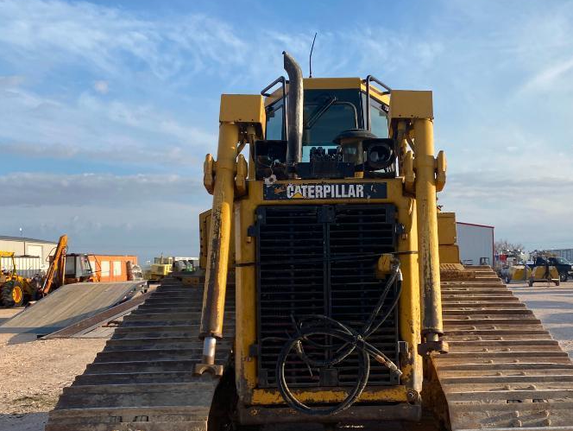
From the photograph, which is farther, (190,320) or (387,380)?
(190,320)

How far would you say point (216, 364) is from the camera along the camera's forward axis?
528cm

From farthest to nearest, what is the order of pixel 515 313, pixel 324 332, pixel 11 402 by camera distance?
1. pixel 11 402
2. pixel 515 313
3. pixel 324 332

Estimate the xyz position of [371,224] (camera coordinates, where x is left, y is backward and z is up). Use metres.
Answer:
(-0.62, -5.17, -0.06)

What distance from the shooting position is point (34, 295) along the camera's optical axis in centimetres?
3263

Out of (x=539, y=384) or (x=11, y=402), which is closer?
(x=539, y=384)

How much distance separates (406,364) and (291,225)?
51.4 inches

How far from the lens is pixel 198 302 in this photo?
21.8 ft

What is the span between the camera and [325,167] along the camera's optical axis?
5.42 metres

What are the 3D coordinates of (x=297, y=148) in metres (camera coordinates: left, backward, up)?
(-0.09, -5.56, 0.52)

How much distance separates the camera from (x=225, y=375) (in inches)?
226

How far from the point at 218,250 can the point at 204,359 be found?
2.54ft

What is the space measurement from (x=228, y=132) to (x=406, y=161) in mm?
1424

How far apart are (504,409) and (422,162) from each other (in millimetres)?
1862

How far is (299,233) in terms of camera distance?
5184mm

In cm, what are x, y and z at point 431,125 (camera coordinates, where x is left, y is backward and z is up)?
(-114, -557, 70)

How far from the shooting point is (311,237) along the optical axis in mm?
5173

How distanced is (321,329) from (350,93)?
9.73 ft

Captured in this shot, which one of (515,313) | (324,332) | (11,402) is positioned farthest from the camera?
(11,402)

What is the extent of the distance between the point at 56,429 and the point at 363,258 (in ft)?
7.83

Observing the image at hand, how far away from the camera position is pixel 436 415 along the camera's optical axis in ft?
19.1

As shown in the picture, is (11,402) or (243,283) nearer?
(243,283)

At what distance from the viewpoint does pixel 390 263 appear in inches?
196
